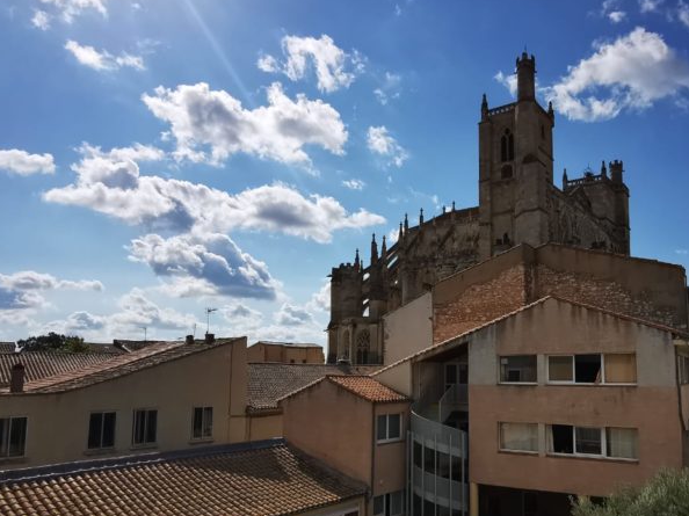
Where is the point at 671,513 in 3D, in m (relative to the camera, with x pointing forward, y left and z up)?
(9.65, -6.21, -4.84)

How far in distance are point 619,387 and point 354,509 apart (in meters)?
9.80

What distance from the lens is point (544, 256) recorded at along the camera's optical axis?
1010 inches

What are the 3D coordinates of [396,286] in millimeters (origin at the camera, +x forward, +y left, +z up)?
(62266, -5846, -3243)

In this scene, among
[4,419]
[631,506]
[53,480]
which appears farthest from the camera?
[4,419]

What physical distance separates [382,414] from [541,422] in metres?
5.65

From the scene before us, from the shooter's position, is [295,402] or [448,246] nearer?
[295,402]

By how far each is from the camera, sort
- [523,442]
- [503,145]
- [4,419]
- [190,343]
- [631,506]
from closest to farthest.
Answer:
[631,506]
[523,442]
[4,419]
[190,343]
[503,145]

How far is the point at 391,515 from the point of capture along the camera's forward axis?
2031cm

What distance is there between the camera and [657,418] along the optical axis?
1599 cm

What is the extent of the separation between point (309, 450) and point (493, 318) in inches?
418

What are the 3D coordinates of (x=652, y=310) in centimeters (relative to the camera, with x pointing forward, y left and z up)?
(2268, -1314, -216)

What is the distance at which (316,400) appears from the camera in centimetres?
2177

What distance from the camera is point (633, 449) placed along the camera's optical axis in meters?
16.3

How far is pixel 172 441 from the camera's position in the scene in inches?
990

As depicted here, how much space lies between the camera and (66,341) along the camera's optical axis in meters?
74.1

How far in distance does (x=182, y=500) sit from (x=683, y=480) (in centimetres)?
1290

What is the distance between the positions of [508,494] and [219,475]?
13.3m

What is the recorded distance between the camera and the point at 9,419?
21.9 meters

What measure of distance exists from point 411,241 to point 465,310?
3735 centimetres

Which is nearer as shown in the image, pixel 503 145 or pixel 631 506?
pixel 631 506

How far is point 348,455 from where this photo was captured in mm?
20222

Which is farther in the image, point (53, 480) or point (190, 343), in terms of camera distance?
point (190, 343)
